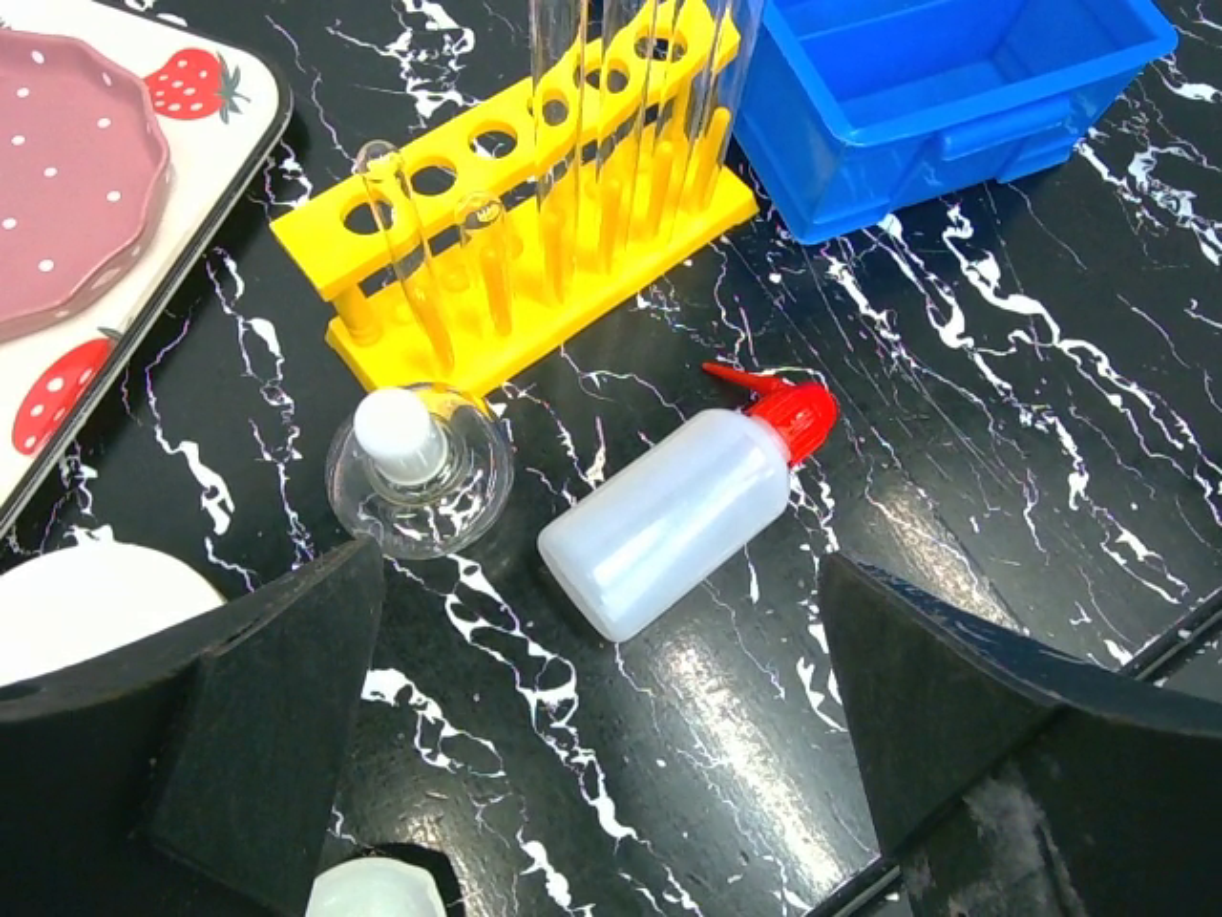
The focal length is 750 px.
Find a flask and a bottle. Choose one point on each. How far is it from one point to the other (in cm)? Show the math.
Flask: pixel (417, 467), depth ≈ 28.0 cm
Bottle: pixel (669, 520), depth ≈ 30.5 cm
Offset in the image plane ≈ 9.9 cm
Depth offset = 30.5 - 28.0 = 2.5 cm
Distance = √(offset in the image plane² + depth offset²) = √(9.9² + 2.5²) = 10.2 cm
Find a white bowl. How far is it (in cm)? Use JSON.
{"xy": [77, 602], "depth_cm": 27.1}
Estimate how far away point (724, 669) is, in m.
0.338
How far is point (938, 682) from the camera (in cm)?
9.7
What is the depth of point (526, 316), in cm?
37.7
